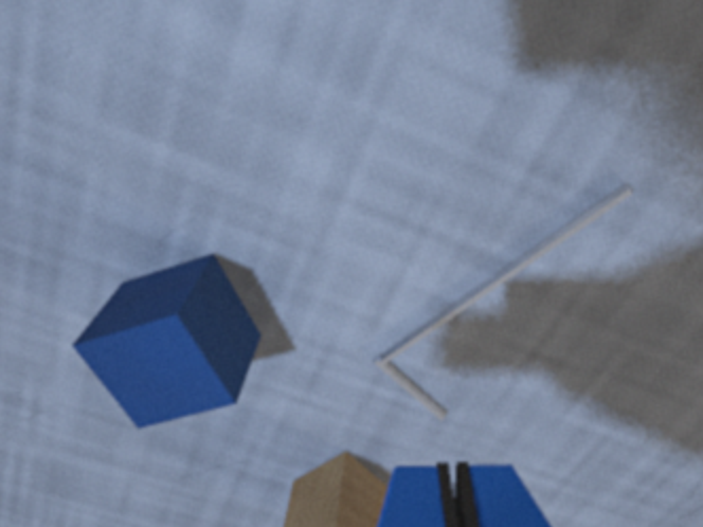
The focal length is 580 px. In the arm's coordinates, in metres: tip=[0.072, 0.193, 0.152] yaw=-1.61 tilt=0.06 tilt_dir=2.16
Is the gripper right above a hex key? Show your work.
Hex key: at (485, 291)
Where the gripper would land: (434, 254)
Error right in the picture: about 0.014 m
Error up in the picture: about -0.009 m
Picture right, in the arm's axes = (cos(yaw), sin(yaw)) = (cos(-1.61), sin(-1.61)) = (-0.039, -0.999)
Picture up, in the arm's axes = (-sin(yaw), cos(yaw)) = (0.999, -0.039)
Move = error right * picture right + error up * picture up = 0.014 * (-0.039, -0.999) + (-0.009) * (0.999, -0.039) = (-0.010, -0.014) m
New position = tip + move = (0.072, 0.193) + (-0.010, -0.014) = (0.062, 0.179) m
Length of the move = sqrt((-0.010)^2 + (-0.014)^2) = 0.017 m
Lined up (within 0.02 m)? 0.017 < 0.02, so yes
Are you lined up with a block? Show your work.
Block: at (172, 343)
Where the gripper would land: (434, 254)
Error right in the picture: about -0.063 m
Error up in the picture: about -0.008 m
Picture right, in the arm's axes = (cos(yaw), sin(yaw)) = (cos(-1.61), sin(-1.61)) = (-0.039, -0.999)
Picture up, in the arm's axes = (-sin(yaw), cos(yaw)) = (0.999, -0.039)
Move = error right * picture right + error up * picture up = -0.063 * (-0.039, -0.999) + (-0.008) * (0.999, -0.039) = (-0.006, 0.063) m
New position = tip + move = (0.072, 0.193) + (-0.006, 0.063) = (0.066, 0.256) m
Length of the move = sqrt((-0.006)^2 + 0.063^2) = 0.063 m
Lined up (within 0.02 m)? 0.063 >= 0.02, so no
